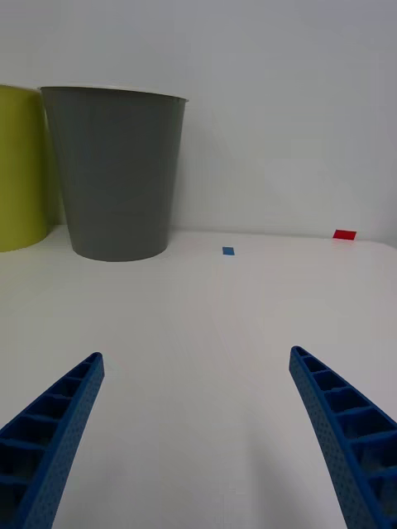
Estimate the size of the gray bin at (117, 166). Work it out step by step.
Physical span ≈ 23.1 cm
Edge pixels: (93, 259), (114, 88)
Apparent span = √((114 - 93)² + (259 - 88)²) = 172 px
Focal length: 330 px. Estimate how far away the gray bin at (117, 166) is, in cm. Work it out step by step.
Distance = focal length × physical span / apparent span = 330 × 23.1 / 172 = 44.3 cm
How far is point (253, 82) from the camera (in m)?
0.541
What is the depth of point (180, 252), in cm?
53.4
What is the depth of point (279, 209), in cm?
63.8
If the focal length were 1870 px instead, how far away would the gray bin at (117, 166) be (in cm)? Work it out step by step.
Distance = focal length × physical span / apparent span = 1870 × 23.1 / 172 = 251.1 cm
